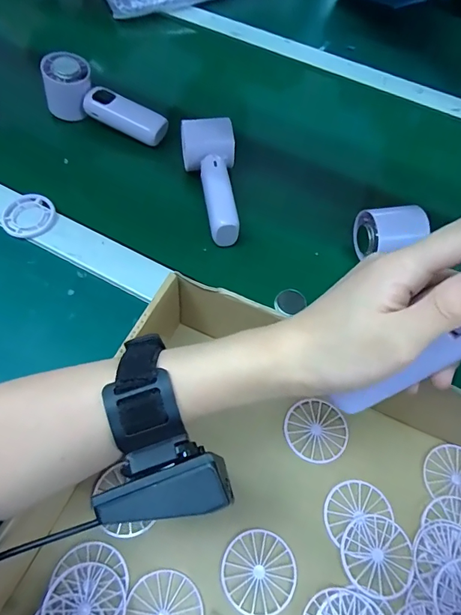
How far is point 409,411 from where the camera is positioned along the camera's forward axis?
36.1 centimetres

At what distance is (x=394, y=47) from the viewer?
2.123ft

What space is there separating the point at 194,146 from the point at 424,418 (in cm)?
35.6

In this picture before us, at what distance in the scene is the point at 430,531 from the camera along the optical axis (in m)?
0.300

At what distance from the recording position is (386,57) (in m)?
0.635

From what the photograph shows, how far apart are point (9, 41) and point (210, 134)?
32.59 inches

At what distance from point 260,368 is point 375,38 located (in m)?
0.657

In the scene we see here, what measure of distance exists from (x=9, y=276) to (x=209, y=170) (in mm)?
223

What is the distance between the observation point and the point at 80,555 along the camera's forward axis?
286 mm

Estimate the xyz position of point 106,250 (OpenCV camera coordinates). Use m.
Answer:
(-0.126, -0.057, 0.427)

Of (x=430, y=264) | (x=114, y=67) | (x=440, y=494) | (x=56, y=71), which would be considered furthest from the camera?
(x=114, y=67)

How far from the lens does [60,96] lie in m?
0.502

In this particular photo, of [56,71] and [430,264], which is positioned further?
[56,71]

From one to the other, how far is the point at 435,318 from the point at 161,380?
0.134 meters

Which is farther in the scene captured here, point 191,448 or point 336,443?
point 336,443

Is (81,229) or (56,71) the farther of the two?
(56,71)

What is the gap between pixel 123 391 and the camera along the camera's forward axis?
214 millimetres

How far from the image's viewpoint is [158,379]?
0.217 meters

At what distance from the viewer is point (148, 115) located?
50.2cm

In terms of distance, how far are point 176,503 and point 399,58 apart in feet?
2.282

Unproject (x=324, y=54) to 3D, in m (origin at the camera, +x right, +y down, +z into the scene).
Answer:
(0.139, -0.373, 0.623)

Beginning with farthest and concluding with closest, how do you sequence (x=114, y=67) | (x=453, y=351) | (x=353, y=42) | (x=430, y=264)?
1. (x=114, y=67)
2. (x=353, y=42)
3. (x=453, y=351)
4. (x=430, y=264)

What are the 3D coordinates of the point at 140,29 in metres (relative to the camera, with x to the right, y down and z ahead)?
(-0.147, -0.452, 0.686)
